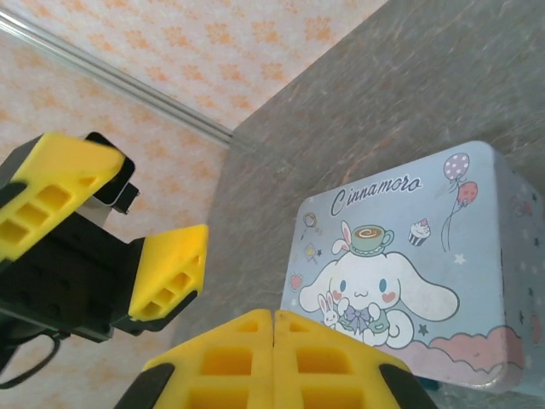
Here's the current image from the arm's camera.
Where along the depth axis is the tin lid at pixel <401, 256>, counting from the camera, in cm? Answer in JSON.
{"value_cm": 20.2}
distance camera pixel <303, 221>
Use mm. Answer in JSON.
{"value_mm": 302}
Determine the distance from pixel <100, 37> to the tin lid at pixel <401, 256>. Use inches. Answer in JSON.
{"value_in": 30.0}
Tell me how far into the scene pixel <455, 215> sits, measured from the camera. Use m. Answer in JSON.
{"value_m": 0.182}
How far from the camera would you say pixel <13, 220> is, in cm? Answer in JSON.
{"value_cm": 13.5}
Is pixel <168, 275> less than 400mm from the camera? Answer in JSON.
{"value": true}
